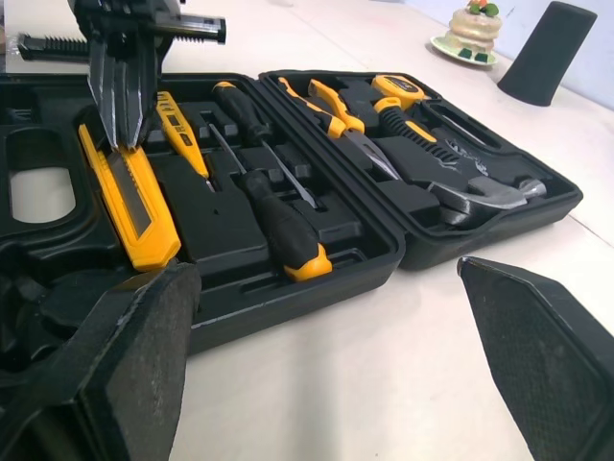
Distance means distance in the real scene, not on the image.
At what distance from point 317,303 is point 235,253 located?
0.047 m

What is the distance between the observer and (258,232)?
0.199 m

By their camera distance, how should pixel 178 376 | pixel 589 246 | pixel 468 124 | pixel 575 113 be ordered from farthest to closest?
pixel 575 113
pixel 468 124
pixel 589 246
pixel 178 376

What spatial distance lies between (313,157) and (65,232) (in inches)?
6.00

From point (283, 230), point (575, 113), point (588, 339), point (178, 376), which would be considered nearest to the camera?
point (588, 339)

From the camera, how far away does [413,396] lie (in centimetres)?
17.0

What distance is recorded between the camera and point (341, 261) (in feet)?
0.694

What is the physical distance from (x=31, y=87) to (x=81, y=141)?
0.234ft

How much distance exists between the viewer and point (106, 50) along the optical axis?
21.9 centimetres

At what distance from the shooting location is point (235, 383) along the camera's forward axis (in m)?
0.157

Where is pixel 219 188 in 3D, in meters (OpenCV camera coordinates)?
(-0.051, -0.024, 0.223)

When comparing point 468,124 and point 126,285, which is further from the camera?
point 468,124

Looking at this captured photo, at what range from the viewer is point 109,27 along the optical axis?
0.214m

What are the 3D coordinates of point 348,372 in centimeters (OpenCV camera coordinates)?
(2.0, 6.5, 17.2)

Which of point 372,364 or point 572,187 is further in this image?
point 572,187

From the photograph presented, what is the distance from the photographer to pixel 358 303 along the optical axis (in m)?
0.202

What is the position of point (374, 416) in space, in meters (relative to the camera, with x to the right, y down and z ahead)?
(0.029, 0.079, 0.160)

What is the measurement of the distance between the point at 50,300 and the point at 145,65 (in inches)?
5.64

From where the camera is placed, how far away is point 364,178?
24.6 cm

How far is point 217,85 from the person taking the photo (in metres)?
0.308

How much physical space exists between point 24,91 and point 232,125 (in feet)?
0.448

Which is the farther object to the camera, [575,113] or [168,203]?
[575,113]

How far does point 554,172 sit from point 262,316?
0.290 metres
